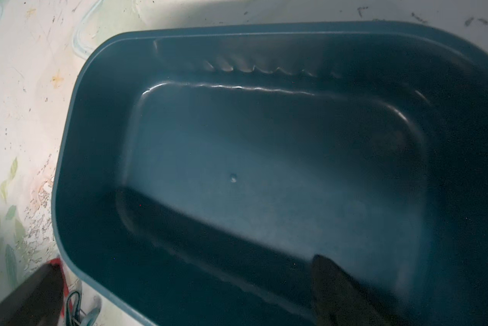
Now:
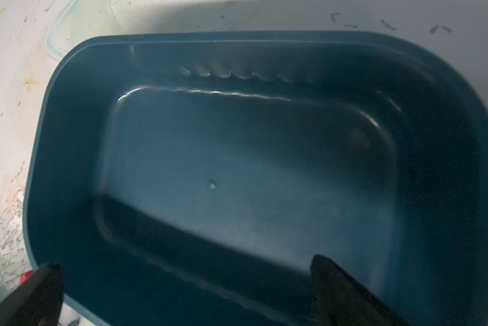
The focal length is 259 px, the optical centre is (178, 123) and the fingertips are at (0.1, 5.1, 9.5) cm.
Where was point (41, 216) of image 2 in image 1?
[67, 207]
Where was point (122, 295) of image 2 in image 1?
[144, 283]
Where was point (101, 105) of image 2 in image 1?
[125, 100]
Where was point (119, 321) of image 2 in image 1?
[142, 305]
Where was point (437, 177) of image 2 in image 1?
[473, 172]
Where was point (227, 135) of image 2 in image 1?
[249, 130]
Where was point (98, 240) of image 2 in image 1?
[120, 230]
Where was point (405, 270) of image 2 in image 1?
[436, 268]
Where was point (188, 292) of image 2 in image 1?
[209, 282]
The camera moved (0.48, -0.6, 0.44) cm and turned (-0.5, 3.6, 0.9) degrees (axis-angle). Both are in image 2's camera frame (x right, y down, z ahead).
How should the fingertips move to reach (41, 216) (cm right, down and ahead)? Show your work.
In image 1: (67, 207)
Lens distortion: small
Without the rotation = (67, 207) rotated by (0.5, -3.6, -0.9) degrees = (49, 209)
Shift in x = 49 - 41 = 8 px, too small to triangulate
Depth ~ 20.1 cm
Right of the camera ~ -10.7 cm
Down from the camera ~ 6.8 cm
Offset = (right, down, depth) - fingertips = (-10.7, 6.8, 20.1) - (0.1, 5.1, 9.5) = (-10.8, 1.7, 10.6) cm
If I closed now, would that point be between the fingertips? no
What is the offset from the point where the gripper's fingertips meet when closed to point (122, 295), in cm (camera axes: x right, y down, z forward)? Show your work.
In image 1: (144, 283)
Lens distortion: small
Without the rotation = (144, 283) rotated by (0.5, -3.6, -0.9) degrees = (130, 282)
Shift in y = 282 - 295 = -13 px
Pixels from centre = 282 - 123 = 159 px
Depth = (focal length * move down - pixels from centre * move ahead) / shift = (259 * (-0.6) - 159 * 0.44) / (-13) = (-155.4 - 69.96) / (-13) = -225.36 / (-13) = 17.3 cm
Right of the camera ~ -3.7 cm
Down from the camera ~ 10.7 cm
Offset = (right, down, depth) - fingertips = (-3.7, 10.7, 17.3) - (0.1, 5.1, 9.5) = (-3.8, 5.6, 7.8) cm
If I closed now, would that point be between the fingertips? no
